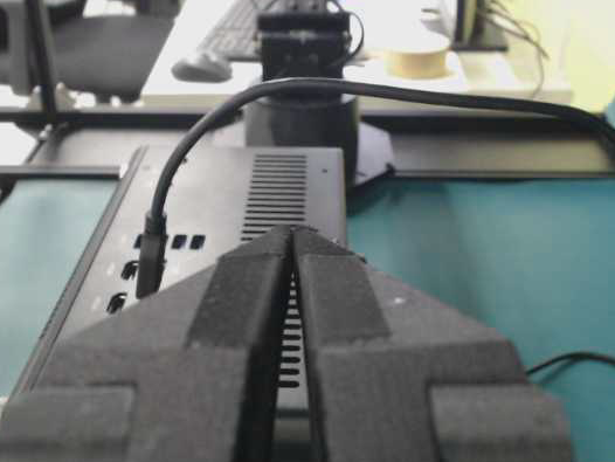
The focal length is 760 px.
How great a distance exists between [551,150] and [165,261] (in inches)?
25.95

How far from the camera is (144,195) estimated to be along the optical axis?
1.246ft

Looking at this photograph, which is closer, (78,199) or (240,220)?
(240,220)

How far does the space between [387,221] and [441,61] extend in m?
0.417

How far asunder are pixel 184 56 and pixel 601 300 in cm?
72.4

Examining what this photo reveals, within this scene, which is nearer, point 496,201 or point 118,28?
point 496,201

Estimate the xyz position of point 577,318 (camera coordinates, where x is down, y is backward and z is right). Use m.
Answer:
(0.070, -0.609, 0.216)

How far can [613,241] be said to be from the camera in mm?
715

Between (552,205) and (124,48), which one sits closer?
(552,205)

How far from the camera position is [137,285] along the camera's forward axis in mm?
293

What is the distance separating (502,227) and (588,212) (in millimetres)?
101

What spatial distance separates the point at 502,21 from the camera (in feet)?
4.422

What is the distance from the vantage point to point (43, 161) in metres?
0.834

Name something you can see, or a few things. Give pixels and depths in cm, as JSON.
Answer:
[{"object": "box", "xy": [215, 186], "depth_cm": 39.2}, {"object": "plug", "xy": [151, 256], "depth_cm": 28.5}]

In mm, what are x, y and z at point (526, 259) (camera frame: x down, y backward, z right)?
(25, -683, 197)

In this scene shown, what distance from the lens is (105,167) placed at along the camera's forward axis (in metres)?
0.810

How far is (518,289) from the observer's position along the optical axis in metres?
0.641

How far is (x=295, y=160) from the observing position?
0.422 meters
